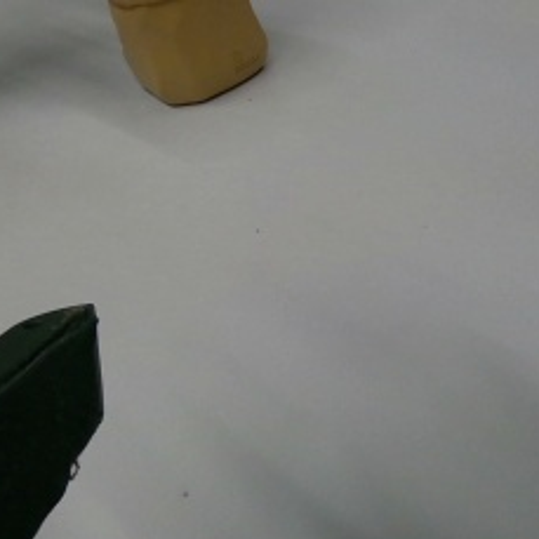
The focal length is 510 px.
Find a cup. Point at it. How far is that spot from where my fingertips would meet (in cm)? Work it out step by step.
Where the fingertips would meet: at (338, 312), depth ≈ 11.2 cm
Cup: at (189, 41), depth ≈ 27.4 cm
Forward = object depth − fingertip depth = 27.4 − 11.2 = 16.2 cm
Right of the fingertips ≈ -6.7 cm
Down from the fingertips ≈ -13.6 cm
Straight-line distance = √(forward² + right² + down²) = √(16.2² + (-6.7)² + (-13.6)²) = 22.2 cm
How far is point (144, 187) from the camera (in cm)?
25.4
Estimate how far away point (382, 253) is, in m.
0.201
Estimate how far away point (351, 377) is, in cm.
16.7
